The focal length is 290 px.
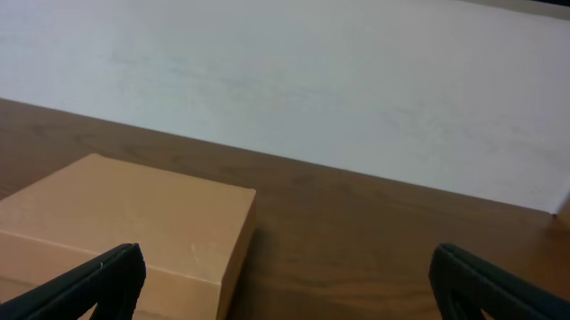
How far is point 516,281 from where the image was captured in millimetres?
67

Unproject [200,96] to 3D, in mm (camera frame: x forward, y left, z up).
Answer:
(620, 179, 134)

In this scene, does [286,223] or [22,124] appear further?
[22,124]

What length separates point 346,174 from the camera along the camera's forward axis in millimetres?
637

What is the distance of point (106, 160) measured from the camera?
0.329 meters

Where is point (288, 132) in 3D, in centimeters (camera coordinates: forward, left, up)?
(63.2, -0.7, 6.0)

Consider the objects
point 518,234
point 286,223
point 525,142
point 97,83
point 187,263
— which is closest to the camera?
point 187,263

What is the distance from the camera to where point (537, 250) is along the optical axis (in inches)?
19.99

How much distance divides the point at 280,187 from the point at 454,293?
0.452 meters

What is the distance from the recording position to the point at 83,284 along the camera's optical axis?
0.065 m

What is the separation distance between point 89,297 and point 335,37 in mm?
561

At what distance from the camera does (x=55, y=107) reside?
26.31 inches

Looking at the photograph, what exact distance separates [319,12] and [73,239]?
50.5 centimetres

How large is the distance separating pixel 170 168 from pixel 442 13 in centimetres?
55.6

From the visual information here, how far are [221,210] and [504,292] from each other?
24.7 centimetres

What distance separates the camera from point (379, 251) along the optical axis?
1.402ft

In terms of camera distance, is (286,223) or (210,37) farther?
(210,37)

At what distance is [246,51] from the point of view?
57.2 centimetres

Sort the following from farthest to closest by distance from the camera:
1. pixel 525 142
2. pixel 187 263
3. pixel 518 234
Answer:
pixel 525 142 → pixel 518 234 → pixel 187 263

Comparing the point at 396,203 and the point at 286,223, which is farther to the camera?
the point at 396,203

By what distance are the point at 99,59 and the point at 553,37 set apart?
34.12 inches

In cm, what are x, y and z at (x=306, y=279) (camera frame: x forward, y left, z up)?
(35.6, -2.6, -14.6)

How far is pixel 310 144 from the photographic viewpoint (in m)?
0.639
